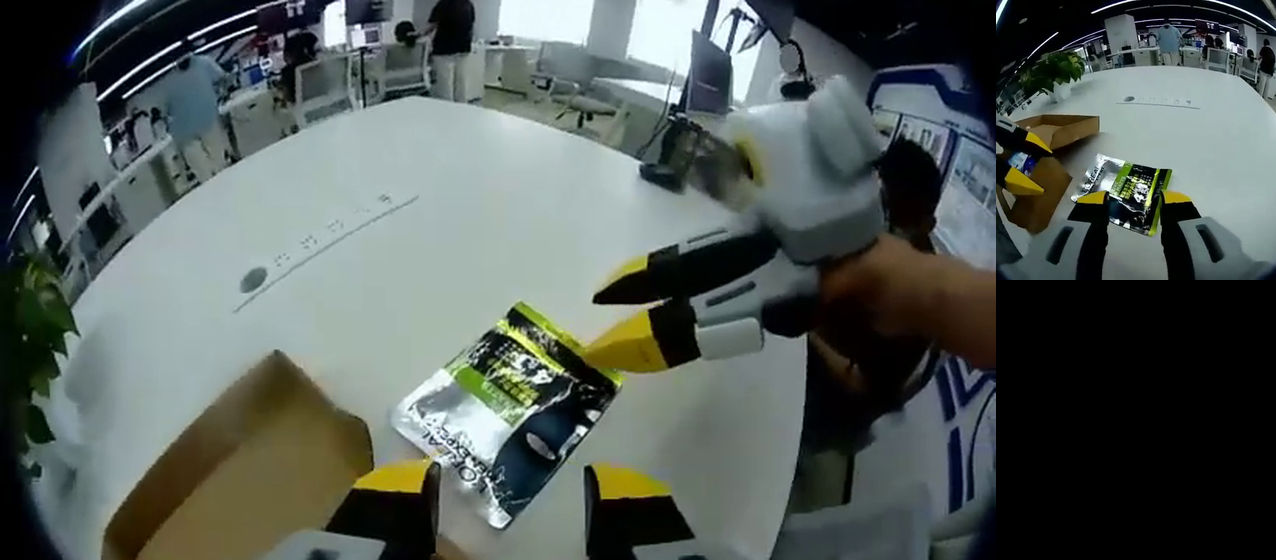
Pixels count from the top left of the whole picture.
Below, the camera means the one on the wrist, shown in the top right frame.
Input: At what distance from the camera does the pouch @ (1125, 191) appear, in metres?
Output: 0.197 metres.
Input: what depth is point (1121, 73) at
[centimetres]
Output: Its depth is about 74.2 centimetres.
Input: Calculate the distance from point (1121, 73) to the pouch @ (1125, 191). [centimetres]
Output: Just about 76.8 centimetres.
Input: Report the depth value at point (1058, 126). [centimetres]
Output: Roughly 35.4 centimetres from the viewpoint.
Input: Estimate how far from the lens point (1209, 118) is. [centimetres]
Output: About 30.2 centimetres from the camera.
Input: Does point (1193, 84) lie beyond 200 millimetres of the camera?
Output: yes
